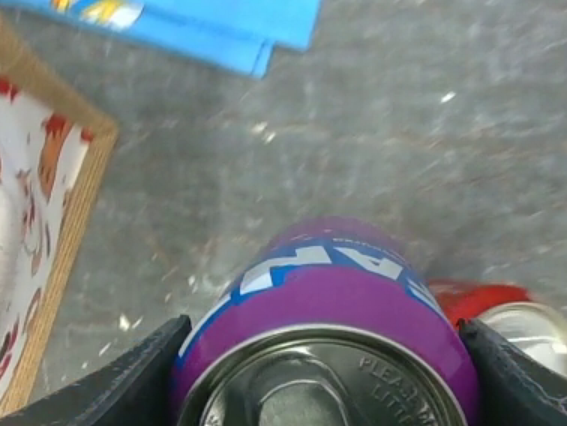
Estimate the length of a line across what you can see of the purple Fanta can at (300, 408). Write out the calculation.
True span ≈ 5.6 cm
Opposite edges: (173, 408), (479, 408)
Span in the image = 479 - 173 = 306 px
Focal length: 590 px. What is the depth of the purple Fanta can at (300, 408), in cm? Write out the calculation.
Distance = focal length · true span / span in the image = 590 · 5.6 / 306 = 10.8 cm
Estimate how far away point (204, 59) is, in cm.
31.5
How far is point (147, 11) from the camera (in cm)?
30.6
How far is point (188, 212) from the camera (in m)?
0.317
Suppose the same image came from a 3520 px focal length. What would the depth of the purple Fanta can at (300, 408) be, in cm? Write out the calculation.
Distance = focal length · true span / span in the image = 3520 · 5.6 / 306 = 64.4 cm
